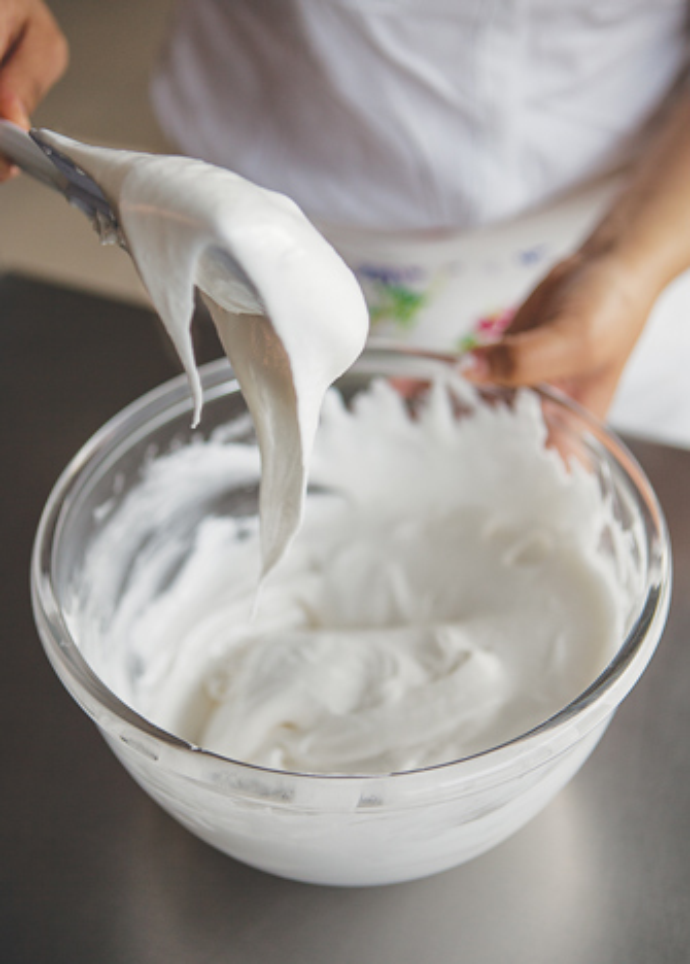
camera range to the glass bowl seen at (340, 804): 472 mm
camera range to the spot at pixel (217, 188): 466 mm
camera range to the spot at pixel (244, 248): 457 mm
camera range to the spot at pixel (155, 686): 599 mm
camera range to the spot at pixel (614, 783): 558 mm
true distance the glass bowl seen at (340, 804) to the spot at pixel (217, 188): 200 mm
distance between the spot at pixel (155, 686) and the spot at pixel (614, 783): 187 mm
